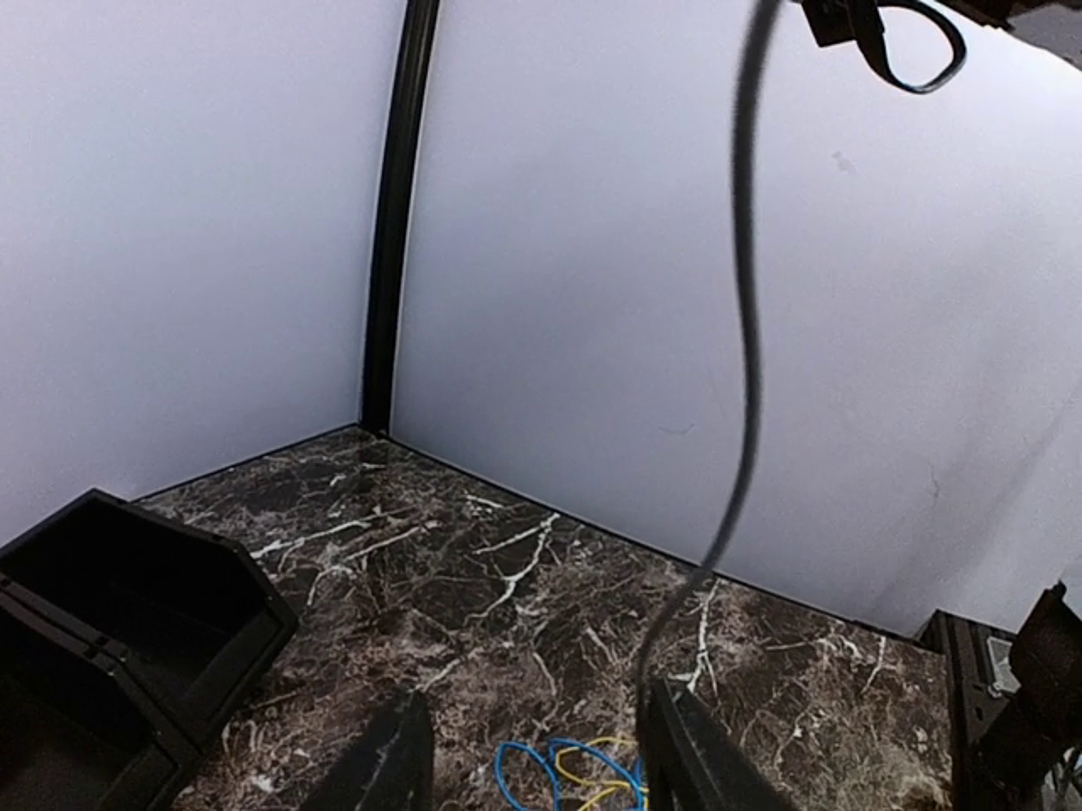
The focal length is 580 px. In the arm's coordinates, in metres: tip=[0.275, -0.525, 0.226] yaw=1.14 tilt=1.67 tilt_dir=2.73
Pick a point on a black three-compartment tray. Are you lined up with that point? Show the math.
Black three-compartment tray: pixel (141, 620)
Where the gripper would land if lowered straight down: below the image
Error right in the image ≈ -0.254 m
Error up in the image ≈ 0.195 m
Image right, in the arm's axes = (cos(yaw), sin(yaw)) = (cos(1.14), sin(1.14)) = (0.418, 0.909)
Image up, in the arm's axes = (-sin(yaw), cos(yaw)) = (-0.909, 0.418)
Move = error right × image right + error up × image up = -0.254 × (0.418, 0.909) + 0.195 × (-0.909, 0.418) = (-0.283, -0.149) m
New position = tip + move = (0.275, -0.525) + (-0.283, -0.149) = (-0.008, -0.674) m
Distance to move = √((-0.283)² + (-0.149)²) = 0.320 m
Lined up (within 0.02 m)? 0.320 ≥ 0.02, so no
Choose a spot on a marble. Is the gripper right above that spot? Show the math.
Marble: pixel (426, 578)
Where the gripper would land if lowered straight down: below the image
Error right in the image ≈ -0.060 m
Error up in the image ≈ 0.316 m
Image right, in the arm's axes = (cos(yaw), sin(yaw)) = (cos(1.14), sin(1.14)) = (0.418, 0.909)
Image up, in the arm's axes = (-sin(yaw), cos(yaw)) = (-0.909, 0.418)
Move = error right × image right + error up × image up = -0.060 × (0.418, 0.909) + 0.316 × (-0.909, 0.418) = (-0.312, 0.078) m
New position = tip + move = (0.275, -0.525) + (-0.312, 0.078) = (-0.037, -0.447) m
Distance to move = √((-0.312)² + 0.078²) = 0.322 m
Lined up (within 0.02 m)? 0.322 ≥ 0.02, so no
